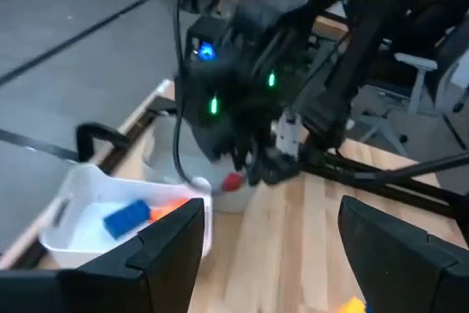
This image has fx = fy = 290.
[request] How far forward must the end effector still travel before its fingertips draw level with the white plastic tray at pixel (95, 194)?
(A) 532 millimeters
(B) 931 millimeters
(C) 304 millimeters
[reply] C
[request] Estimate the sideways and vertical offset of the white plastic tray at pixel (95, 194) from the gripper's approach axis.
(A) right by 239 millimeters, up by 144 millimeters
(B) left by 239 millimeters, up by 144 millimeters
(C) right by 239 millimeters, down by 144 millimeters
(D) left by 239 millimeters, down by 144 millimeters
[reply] D
